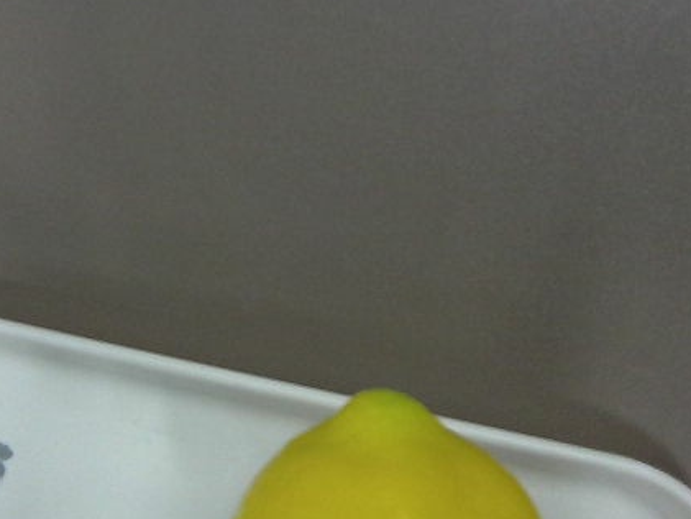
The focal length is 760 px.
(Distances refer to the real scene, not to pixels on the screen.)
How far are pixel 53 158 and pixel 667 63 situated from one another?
16.4cm

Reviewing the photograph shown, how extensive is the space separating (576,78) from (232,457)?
13.3cm

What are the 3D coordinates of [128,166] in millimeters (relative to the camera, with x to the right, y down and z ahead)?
(-60, -26, 206)

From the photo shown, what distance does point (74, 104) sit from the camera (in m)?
0.206

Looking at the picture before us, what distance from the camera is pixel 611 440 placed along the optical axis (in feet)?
0.643

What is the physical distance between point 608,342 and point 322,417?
75 mm

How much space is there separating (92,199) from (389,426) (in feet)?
0.376

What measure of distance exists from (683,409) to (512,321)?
4.6 centimetres

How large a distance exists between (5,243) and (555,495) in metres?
0.162

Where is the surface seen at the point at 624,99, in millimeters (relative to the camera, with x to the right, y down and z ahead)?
(70, -40, 191)

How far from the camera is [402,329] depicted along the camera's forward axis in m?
0.200

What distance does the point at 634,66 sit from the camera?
0.191 m

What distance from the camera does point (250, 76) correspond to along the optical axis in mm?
201

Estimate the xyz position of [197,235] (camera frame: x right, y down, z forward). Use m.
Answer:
(-0.040, -0.006, 0.204)

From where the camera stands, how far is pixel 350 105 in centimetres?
19.8

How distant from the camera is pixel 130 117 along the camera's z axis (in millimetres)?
205

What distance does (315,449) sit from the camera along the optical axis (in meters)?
0.135

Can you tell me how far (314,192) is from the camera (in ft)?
0.658
